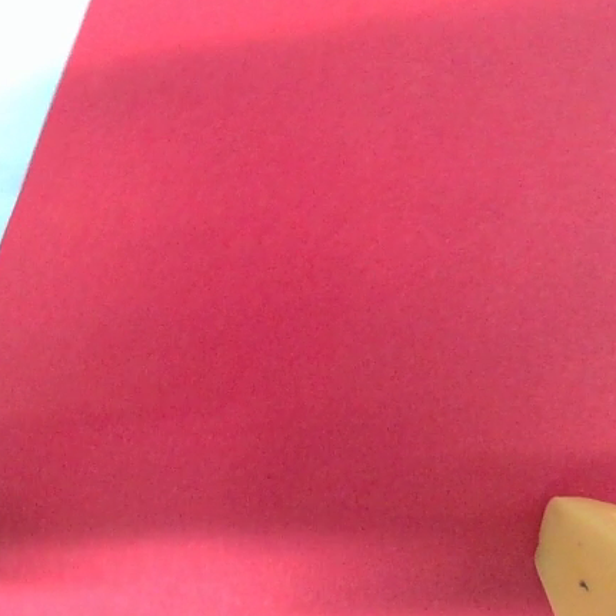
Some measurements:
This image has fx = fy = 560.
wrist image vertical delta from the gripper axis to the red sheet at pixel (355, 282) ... 4 cm up
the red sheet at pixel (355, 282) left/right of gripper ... right
